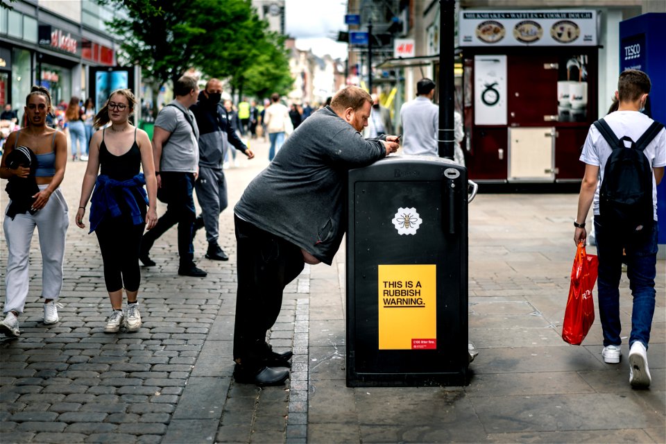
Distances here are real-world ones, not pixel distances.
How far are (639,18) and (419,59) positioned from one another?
9.93m

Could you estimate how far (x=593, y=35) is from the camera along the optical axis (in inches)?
624

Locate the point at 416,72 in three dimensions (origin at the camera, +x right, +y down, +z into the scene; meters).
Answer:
(2.97, -5.30, 32.16)

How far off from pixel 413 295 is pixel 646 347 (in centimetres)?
138

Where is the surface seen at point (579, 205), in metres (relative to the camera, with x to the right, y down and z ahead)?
(1.51, -0.10, 5.54)

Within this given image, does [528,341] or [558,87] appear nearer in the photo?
[528,341]

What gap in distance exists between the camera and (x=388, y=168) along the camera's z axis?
492 cm

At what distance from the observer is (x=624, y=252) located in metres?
5.74

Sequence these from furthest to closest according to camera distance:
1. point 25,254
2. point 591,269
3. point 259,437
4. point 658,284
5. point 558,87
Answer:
point 558,87, point 658,284, point 25,254, point 591,269, point 259,437

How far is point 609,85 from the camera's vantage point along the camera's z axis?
1681cm

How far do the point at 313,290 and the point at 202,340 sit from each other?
190 cm

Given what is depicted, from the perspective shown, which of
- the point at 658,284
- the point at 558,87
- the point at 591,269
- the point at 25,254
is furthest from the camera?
the point at 558,87

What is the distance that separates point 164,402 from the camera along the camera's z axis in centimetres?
489

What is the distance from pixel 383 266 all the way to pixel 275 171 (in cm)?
81

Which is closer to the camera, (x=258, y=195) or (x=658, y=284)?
(x=258, y=195)

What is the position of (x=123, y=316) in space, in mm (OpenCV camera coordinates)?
(-1521, 686, 6570)

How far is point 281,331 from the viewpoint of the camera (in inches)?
253

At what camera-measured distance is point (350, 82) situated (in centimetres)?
4434

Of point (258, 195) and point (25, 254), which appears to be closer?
point (258, 195)

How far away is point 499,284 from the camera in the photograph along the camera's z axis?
805 cm

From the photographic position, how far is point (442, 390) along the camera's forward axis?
16.6 feet

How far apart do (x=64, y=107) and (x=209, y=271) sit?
103ft

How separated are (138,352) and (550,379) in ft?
8.57
